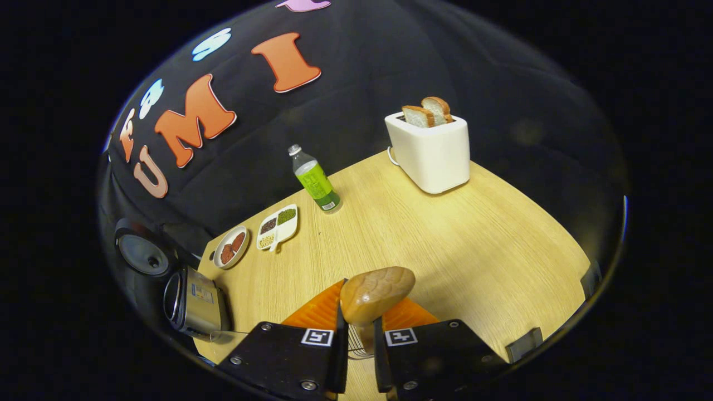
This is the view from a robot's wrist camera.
Question: So how far away from us is the spot at pixel column 390, row 109 in this picture?
Answer: 21.8 inches

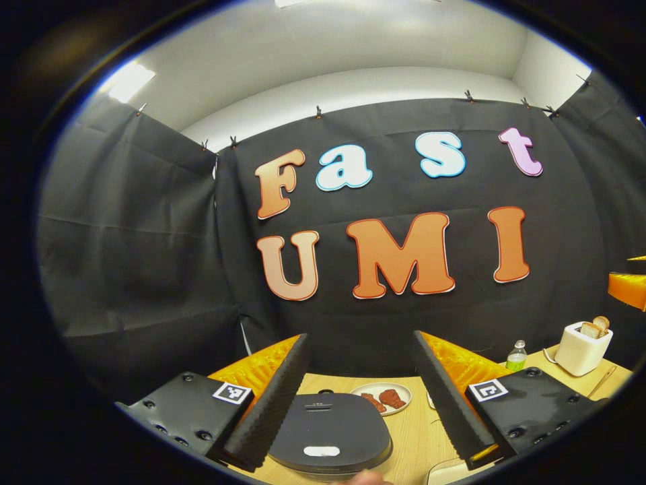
Question: So how far away from us is the spot at pixel column 413, row 153 in this picture?
Answer: 28.1 inches

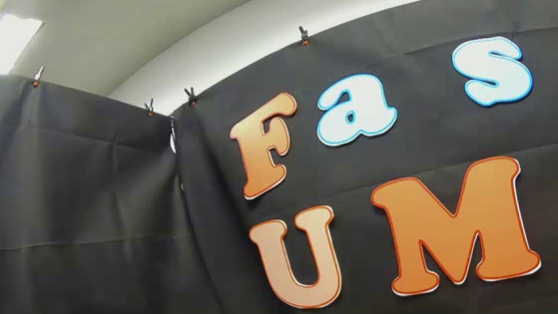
Question: So how far away from us is the spot at pixel column 208, row 285 in this picture?
Answer: 41.7 inches

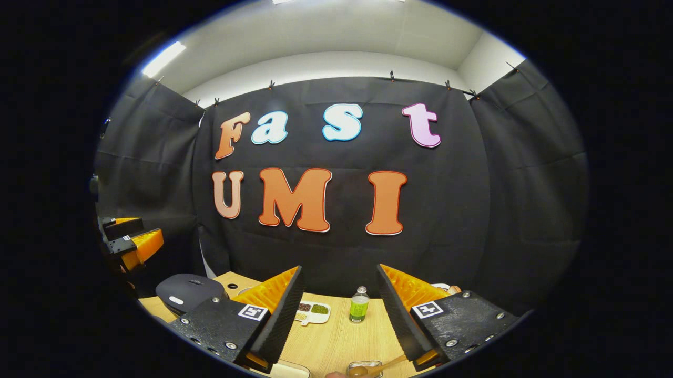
Question: So how far away from us is the spot at pixel column 461, row 158 in this picture?
Answer: 27.0 inches

